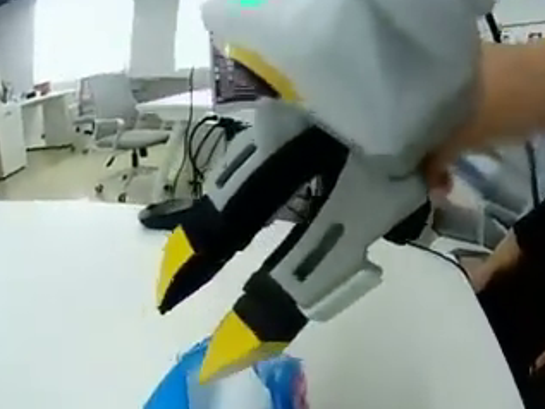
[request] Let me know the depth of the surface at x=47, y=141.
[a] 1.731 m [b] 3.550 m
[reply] [b]
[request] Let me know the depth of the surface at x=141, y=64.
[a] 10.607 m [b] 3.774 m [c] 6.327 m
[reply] [b]
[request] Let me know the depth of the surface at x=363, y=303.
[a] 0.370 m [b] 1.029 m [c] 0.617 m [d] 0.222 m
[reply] [a]
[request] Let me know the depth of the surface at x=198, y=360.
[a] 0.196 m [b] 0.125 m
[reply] [a]
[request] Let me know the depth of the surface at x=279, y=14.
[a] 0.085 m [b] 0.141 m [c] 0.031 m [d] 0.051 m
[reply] [a]
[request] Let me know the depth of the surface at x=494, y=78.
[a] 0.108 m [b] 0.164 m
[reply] [a]
